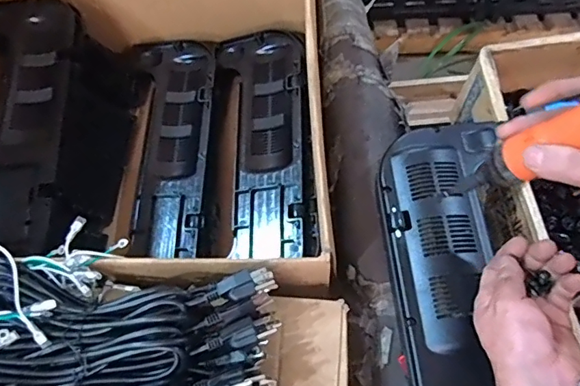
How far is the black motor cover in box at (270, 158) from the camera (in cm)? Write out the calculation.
Edge pixels: (260, 32), (270, 258)
Physical size ≈ 38.4 cm
Size in pixels = √((270 − 260)² + (258 − 32)²) = 226 px
Focal length ≈ 490 px
Distance from the camera = focal length × physical size / size in pixels = 490 × 38.4 / 226 = 83.3 cm
